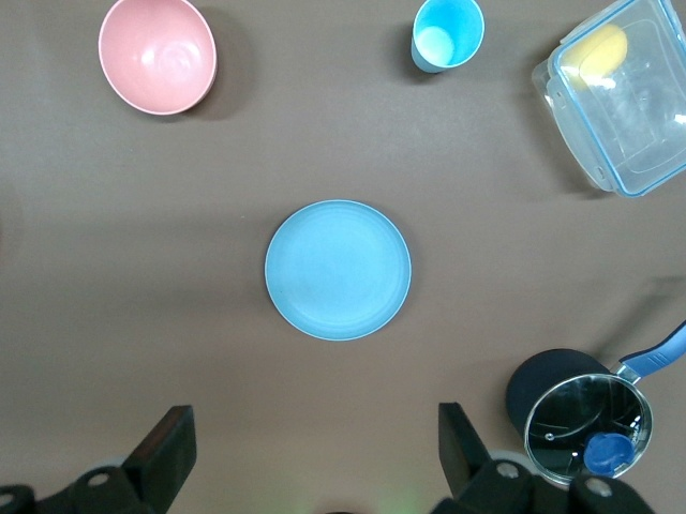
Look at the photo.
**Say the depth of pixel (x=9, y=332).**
61.3 centimeters.

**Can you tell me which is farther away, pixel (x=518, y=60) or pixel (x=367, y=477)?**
Pixel (x=367, y=477).

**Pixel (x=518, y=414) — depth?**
59.0 centimeters.

